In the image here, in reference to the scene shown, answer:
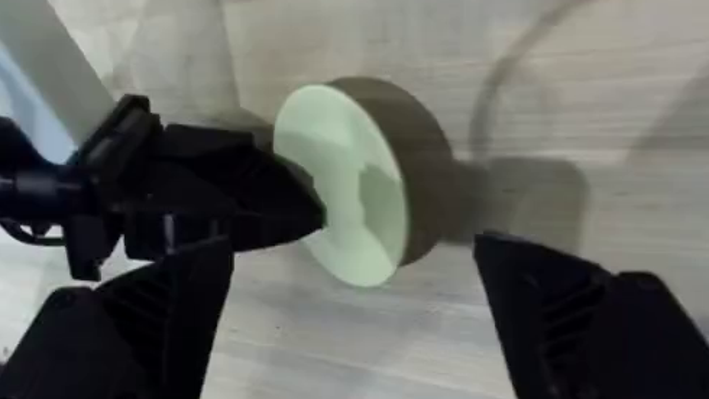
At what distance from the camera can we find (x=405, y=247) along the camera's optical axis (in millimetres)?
259

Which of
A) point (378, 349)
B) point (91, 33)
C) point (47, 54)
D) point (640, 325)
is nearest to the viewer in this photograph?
point (640, 325)

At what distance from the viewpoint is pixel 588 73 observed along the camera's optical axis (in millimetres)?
242

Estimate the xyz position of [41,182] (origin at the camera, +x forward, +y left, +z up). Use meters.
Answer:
(0.256, 0.152, 0.008)

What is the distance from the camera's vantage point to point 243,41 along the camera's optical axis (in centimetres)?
32.4

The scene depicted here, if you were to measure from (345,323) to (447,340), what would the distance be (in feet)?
0.227

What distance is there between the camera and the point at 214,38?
33.4cm

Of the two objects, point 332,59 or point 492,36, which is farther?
point 332,59

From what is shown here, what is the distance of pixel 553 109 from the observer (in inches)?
9.94

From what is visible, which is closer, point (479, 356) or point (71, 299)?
point (71, 299)

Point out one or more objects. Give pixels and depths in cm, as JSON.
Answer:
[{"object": "plate", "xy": [343, 187], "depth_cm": 28.5}]

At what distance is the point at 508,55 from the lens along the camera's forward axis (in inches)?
10.07

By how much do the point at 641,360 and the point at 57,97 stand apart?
25.3 centimetres

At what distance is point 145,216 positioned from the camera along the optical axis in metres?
0.252

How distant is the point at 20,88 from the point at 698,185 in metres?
0.300

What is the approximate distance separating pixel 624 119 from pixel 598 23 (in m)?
0.044

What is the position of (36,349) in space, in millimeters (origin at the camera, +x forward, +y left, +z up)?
(127, 77, -36)

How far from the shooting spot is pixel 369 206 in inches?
10.69
